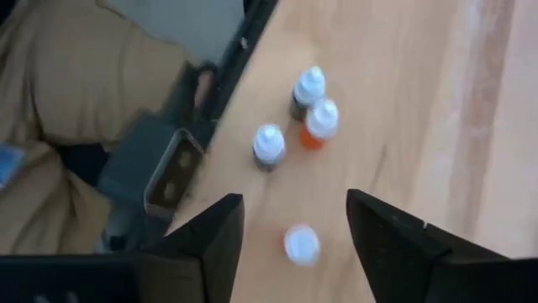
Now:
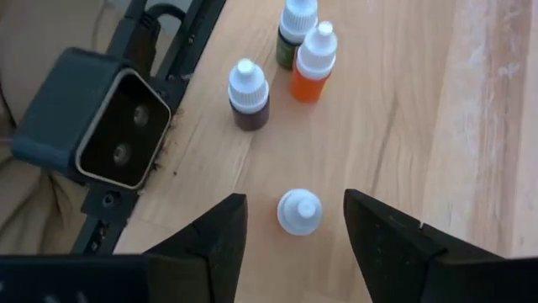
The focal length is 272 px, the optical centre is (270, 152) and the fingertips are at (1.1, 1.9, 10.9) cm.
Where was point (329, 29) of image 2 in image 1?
[333, 108]
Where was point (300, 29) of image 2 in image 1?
[310, 97]
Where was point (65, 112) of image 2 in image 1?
[137, 161]
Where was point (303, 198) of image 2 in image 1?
[306, 232]
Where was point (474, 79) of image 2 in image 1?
[450, 137]
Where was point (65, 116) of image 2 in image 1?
[137, 164]
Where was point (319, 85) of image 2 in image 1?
[323, 143]
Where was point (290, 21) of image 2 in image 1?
[302, 92]
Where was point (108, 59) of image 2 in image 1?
[169, 122]
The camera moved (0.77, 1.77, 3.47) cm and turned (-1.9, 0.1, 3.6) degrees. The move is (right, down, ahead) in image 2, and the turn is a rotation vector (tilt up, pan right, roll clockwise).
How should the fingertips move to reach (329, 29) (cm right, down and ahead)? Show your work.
In image 1: (333, 108)
Lens distortion: small
Corrected for the turn = (333, 108) rotated by (1.9, -0.1, -3.6) degrees = (330, 95)
Shift in y = 95 - 29 = 66 px
Pixels from centre = 95 - 152 = -57 px
Depth = (focal length × move down - pixels from centre × move ahead) / shift = (272 × 1.77 - (-57) × 3.47) / 66 = (481.44 - (-197.79)) / 66 = 679.23 / 66 = 10.3 cm
Right of the camera = (x - centre x) × depth / focal length = (329 - 270) × 10.3 / 272 = 2.2 cm
Down from the camera = (y - centre y) × depth / focal length = (29 - 152) × 10.3 / 272 = -4.7 cm
Offset = (right, down, depth) - fingertips = (2.2, -4.7, 10.3) - (1.1, 1.9, 10.9) = (1.1, -6.6, -0.6) cm
Would the fingertips close on that exact spot? no
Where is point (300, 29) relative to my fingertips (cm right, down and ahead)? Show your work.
In image 1: (310, 97)
Lens distortion: small
Corrected for the turn = (310, 97) rotated by (1.9, -0.1, -3.6) degrees = (306, 85)
Shift in y = 85 - 29 = 56 px
Pixels from centre = 85 - 152 = -67 px
Depth = (focal length × move down - pixels from centre × move ahead) / shift = (272 × 1.77 - (-67) × 3.47) / 56 = (481.44 - (-232.49)) / 56 = 713.93 / 56 = 12.7 cm
Right of the camera = (x - centre x) × depth / focal length = (300 - 270) × 12.7 / 272 = 1.4 cm
Down from the camera = (y - centre y) × depth / focal length = (29 - 152) × 12.7 / 272 = -5.7 cm
Offset = (right, down, depth) - fingertips = (1.4, -5.7, 12.7) - (1.1, 1.9, 10.9) = (0.3, -7.6, 1.8) cm
Would the fingertips close on that exact spot? no
